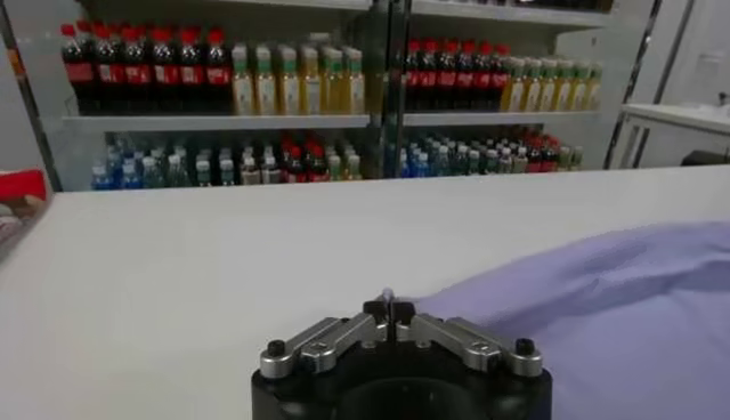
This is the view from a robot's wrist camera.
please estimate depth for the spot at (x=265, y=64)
114.3 cm.
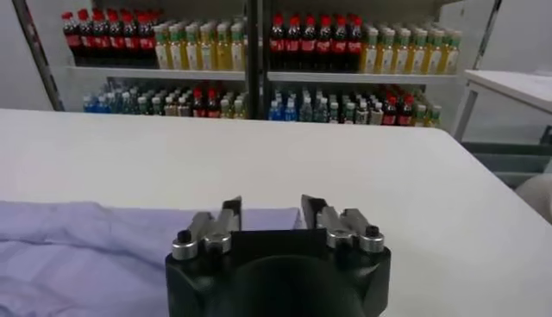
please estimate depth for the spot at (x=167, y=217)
35.2 cm.
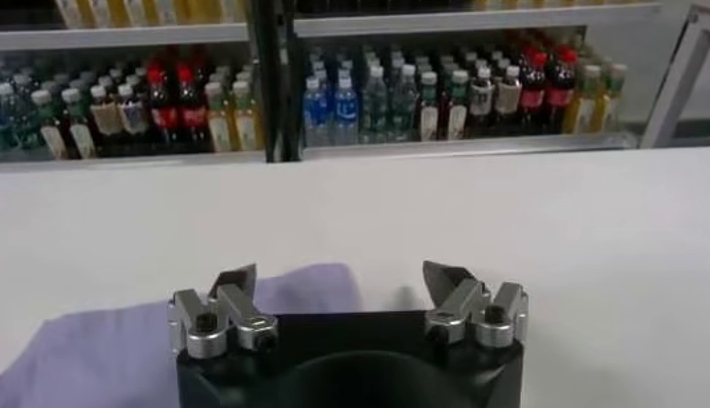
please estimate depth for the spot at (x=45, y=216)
28.7 cm.
